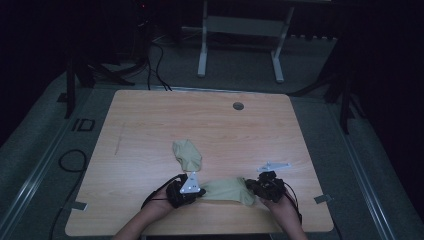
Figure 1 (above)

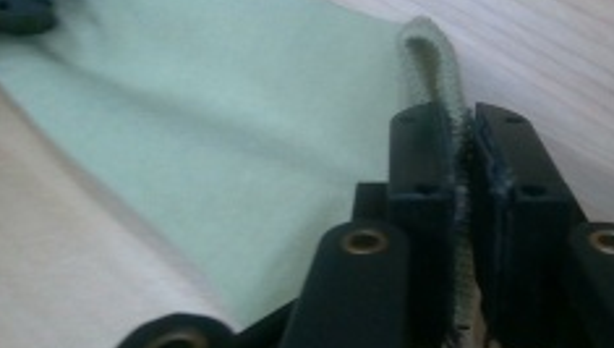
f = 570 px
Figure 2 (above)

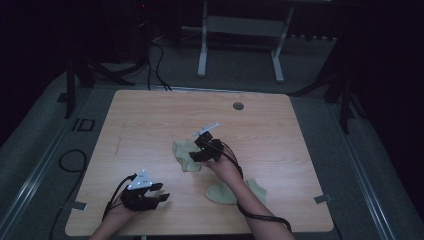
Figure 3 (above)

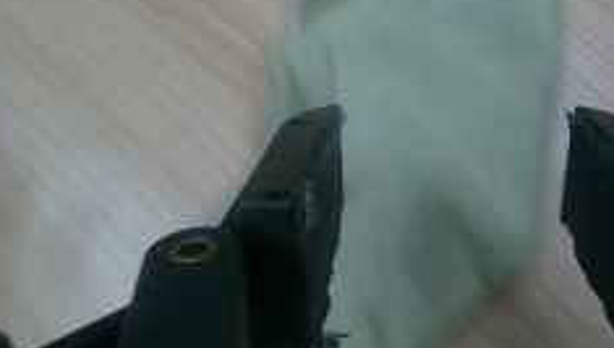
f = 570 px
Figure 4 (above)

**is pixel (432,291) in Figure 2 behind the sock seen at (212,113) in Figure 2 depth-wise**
No

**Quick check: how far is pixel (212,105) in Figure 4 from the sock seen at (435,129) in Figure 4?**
The real-world distance between pixel (212,105) in Figure 4 and the sock seen at (435,129) in Figure 4 is approximately 2.6 inches.

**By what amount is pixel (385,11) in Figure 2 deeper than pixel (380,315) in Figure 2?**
The camera's distance to pixel (385,11) in Figure 2 is greater than its distance to pixel (380,315) in Figure 2 by 3.9 inches.

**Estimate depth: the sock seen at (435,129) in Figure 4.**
The scene depth at the sock seen at (435,129) in Figure 4 is 6.2 inches.

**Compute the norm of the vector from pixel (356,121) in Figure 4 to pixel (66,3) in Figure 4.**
Straight-line distance, pixel (356,121) in Figure 4 to pixel (66,3) in Figure 4: 4.2 inches.

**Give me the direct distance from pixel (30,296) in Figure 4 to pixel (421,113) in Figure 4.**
The segment joining pixel (30,296) in Figure 4 and pixel (421,113) in Figure 4 has a length of 4.6 inches.

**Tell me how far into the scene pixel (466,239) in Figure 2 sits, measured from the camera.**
Looking through the camera, pixel (466,239) in Figure 2 is about 3.5 inches away.

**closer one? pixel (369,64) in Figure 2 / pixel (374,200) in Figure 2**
Weighing pixel (369,64) in Figure 2 against pixel (374,200) in Figure 2 for camera distance, the nearer is pixel (374,200) in Figure 2.

